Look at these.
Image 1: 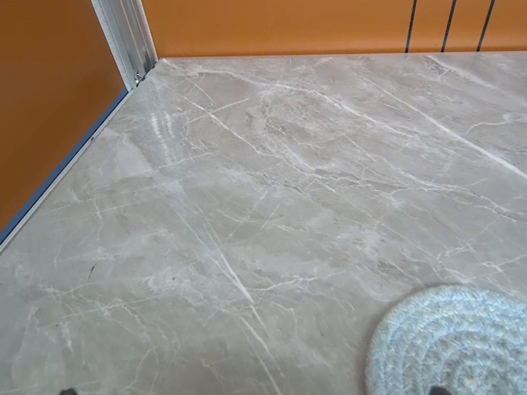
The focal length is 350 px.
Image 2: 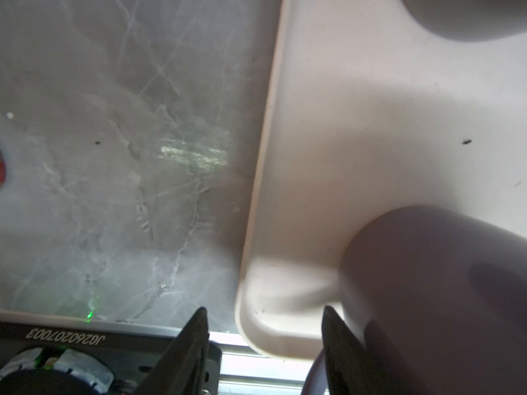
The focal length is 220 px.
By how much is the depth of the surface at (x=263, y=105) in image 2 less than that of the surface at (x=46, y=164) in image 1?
267 mm
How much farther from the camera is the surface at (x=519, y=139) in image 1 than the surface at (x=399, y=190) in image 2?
153 mm
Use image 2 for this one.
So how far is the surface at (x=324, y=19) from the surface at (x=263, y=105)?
~37 mm
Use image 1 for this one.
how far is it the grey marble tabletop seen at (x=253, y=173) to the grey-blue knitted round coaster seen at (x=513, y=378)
~191 mm
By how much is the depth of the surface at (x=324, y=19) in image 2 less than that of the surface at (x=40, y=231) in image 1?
172 mm
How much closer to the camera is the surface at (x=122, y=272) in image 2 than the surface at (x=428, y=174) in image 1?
123 mm
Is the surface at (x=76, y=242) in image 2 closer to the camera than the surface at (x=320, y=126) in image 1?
yes
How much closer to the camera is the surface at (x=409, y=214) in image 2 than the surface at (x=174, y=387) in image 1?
61 mm
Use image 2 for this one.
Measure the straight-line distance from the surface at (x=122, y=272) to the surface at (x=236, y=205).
~78 mm
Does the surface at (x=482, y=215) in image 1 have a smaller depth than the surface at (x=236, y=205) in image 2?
no
